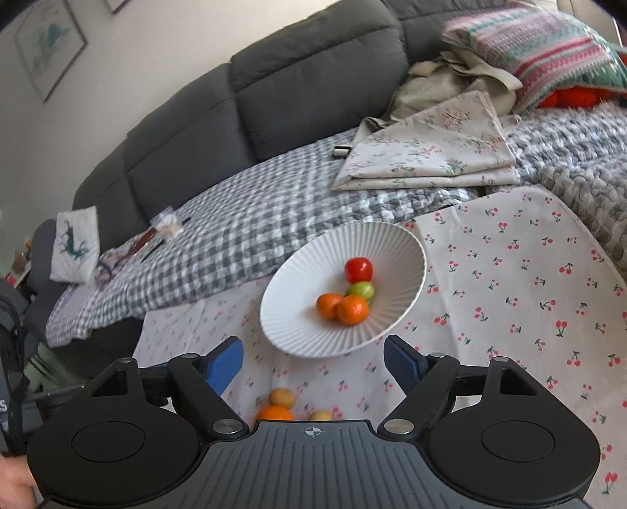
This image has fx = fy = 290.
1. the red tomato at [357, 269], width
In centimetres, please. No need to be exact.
4 centimetres
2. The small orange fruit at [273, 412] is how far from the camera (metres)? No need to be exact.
0.26 metres
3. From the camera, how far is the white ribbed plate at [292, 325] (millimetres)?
352 millimetres
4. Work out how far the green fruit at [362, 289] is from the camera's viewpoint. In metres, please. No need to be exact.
0.34 metres
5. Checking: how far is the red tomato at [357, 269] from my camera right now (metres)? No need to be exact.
0.36 metres
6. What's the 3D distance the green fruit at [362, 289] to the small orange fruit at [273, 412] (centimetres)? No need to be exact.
17 centimetres
